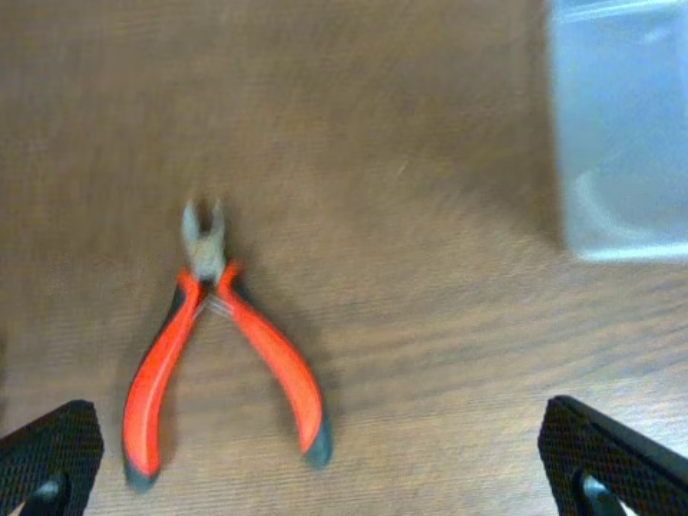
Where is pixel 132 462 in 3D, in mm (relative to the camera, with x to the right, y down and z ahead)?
(-76, 73, 163)

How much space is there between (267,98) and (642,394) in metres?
0.193

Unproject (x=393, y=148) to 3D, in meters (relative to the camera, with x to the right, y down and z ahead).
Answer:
(0.020, -0.046, 0.196)

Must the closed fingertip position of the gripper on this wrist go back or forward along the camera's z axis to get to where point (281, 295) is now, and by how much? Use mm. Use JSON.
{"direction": "forward", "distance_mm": 91}

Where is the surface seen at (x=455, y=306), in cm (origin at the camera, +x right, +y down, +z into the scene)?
(4.4, 1.9, 18.7)

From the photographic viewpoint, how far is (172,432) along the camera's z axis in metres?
0.178

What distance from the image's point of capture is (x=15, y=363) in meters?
0.179

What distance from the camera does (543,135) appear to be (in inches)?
7.81

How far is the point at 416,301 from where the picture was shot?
0.614ft

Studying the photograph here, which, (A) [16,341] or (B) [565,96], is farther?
(B) [565,96]

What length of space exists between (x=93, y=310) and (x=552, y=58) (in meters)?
0.220

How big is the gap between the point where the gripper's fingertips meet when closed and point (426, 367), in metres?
0.097

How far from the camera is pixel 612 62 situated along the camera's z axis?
8.00 inches

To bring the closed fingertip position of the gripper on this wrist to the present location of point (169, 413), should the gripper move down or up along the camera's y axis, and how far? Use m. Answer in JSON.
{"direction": "down", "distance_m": 0.027}

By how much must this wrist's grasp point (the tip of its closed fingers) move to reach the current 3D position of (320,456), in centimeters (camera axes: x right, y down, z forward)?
(-0.4, 3.8, 7.2)

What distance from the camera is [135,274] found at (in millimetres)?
185

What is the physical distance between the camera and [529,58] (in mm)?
203

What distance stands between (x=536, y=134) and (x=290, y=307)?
12.6cm

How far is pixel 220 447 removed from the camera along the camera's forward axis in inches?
6.98

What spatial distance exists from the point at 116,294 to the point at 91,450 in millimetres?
106

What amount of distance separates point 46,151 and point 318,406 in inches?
6.13

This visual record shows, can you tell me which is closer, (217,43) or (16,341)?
(16,341)

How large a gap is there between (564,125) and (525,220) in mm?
45

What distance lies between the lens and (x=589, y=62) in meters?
0.203
